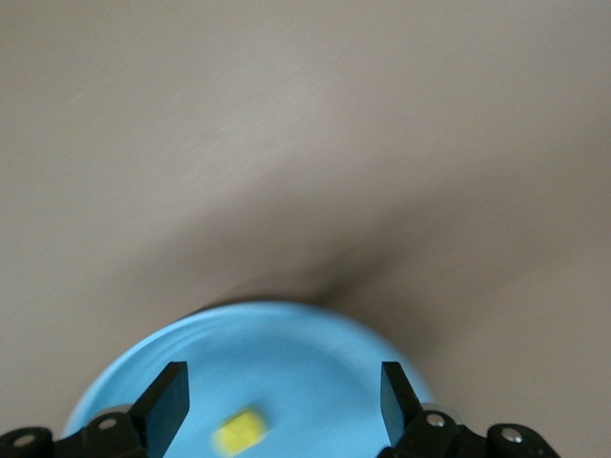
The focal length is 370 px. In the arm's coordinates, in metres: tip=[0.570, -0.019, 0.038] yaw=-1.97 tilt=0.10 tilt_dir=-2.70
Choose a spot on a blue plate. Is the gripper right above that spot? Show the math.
Blue plate: at (298, 362)
Spot straight below the gripper: (284, 336)
Gap right in the image: about 0.007 m
Gap up in the image: about -0.017 m
Image right, in the arm's axes = (cos(yaw), sin(yaw)) = (cos(-1.97), sin(-1.97)) = (-0.389, -0.921)
Image up, in the arm's axes = (-sin(yaw), cos(yaw)) = (0.921, -0.389)
Move = gap right * image right + gap up * image up = 0.007 * (-0.389, -0.921) + (-0.017) * (0.921, -0.389) = (-0.018, 0.000) m
Target = tip + move = (0.570, -0.019) + (-0.018, 0.000) = (0.552, -0.019) m
Length of the move = sqrt((-0.018)^2 + 0.000^2) = 0.018 m
Lined up (within 0.02 m)? 0.018 < 0.02, so yes
